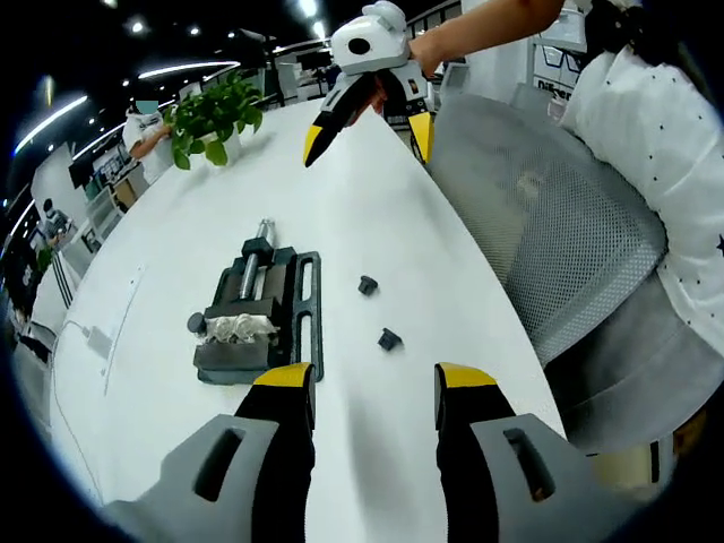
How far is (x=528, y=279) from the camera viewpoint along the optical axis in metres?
0.216

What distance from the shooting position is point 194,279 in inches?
11.05

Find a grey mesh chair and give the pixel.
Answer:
(543, 226)

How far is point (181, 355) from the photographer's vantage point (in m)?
0.197

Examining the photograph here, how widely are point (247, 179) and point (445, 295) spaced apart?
1.697ft

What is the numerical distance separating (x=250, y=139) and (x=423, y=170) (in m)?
0.825

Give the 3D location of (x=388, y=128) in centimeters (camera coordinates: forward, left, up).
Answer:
(63.4, -5.4, 40.3)

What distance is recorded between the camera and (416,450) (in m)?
0.132

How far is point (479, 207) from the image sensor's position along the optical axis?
29.9 cm

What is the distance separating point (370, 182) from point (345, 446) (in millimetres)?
377

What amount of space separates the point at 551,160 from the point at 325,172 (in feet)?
1.291

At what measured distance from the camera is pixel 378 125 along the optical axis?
67.0 centimetres

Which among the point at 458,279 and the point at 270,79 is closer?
the point at 458,279

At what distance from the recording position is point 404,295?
23.1 centimetres

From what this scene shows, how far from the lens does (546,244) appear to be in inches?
7.79

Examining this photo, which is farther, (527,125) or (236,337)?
(527,125)

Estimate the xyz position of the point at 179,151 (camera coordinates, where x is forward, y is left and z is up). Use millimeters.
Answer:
(468, 554, 324)

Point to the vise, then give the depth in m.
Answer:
(256, 311), 0.179 m

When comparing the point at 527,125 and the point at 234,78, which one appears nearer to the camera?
the point at 527,125
